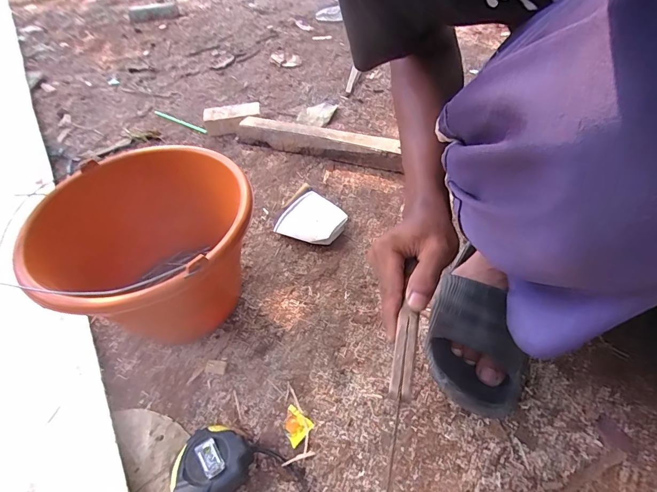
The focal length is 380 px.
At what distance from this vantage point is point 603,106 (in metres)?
0.12

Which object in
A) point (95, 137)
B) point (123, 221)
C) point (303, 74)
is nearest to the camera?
point (123, 221)

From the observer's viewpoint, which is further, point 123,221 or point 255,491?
point 123,221

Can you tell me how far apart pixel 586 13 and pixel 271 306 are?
459 mm

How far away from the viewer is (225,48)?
1154 millimetres

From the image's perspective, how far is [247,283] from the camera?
1.821 ft

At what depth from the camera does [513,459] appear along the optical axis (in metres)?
0.39

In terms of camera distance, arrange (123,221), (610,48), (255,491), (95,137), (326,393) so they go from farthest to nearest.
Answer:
(95,137), (123,221), (326,393), (255,491), (610,48)

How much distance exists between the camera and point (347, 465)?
0.39 meters

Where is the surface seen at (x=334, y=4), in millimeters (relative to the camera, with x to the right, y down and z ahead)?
(20, -868, 1375)

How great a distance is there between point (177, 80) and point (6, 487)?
0.98 m

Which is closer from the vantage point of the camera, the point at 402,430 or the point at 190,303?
the point at 402,430

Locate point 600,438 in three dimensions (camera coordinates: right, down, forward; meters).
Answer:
(0.279, 0.198, 0.394)

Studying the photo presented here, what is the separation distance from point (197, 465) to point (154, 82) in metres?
1.00

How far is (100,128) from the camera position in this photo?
2.895 feet

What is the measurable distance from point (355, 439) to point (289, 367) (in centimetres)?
11.3

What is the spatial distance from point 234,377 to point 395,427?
0.642ft

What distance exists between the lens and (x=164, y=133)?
2.760ft

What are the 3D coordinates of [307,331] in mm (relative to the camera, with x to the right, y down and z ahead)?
(-28, 112, 499)

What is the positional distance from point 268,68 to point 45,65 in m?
0.69

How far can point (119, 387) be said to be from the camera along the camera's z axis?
0.46 meters

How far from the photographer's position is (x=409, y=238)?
1.148ft

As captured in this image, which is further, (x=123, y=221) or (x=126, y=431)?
(x=123, y=221)
